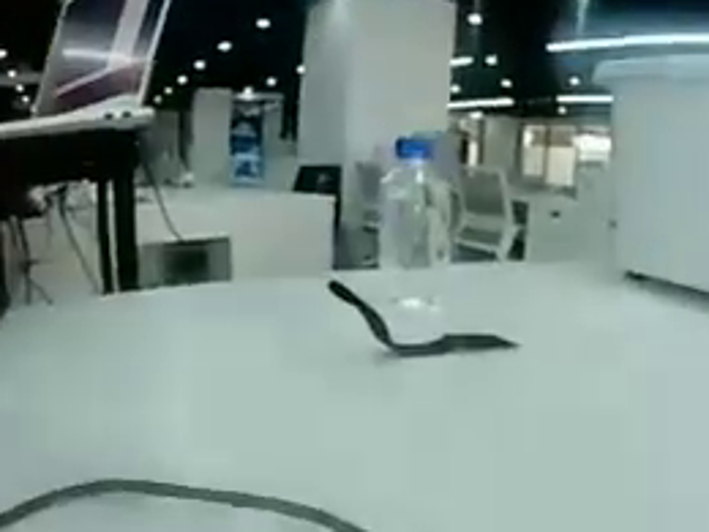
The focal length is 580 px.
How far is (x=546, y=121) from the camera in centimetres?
499.8

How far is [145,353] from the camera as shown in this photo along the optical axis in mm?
354

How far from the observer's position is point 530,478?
0.201m

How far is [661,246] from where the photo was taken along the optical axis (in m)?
0.614

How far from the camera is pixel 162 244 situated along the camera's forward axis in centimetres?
185.4

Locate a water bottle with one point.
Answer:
(407,219)

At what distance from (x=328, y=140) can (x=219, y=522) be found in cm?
486.6

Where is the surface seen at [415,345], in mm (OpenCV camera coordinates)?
(39, 51, 366)

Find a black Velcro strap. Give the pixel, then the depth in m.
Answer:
[434,347], 0.363 m

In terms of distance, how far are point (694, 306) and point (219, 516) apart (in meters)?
0.533

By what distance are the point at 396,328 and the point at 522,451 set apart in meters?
0.193

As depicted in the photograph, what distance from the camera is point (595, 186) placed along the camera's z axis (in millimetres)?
2749

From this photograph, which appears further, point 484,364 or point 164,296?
point 164,296

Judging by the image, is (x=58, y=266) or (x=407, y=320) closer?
(x=407, y=320)

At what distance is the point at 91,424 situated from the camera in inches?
9.71

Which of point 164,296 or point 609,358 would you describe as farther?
point 164,296

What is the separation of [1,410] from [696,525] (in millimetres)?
326

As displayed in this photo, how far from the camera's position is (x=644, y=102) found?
59.7 cm

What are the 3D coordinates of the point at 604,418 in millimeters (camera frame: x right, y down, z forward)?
(121, 72, 255)
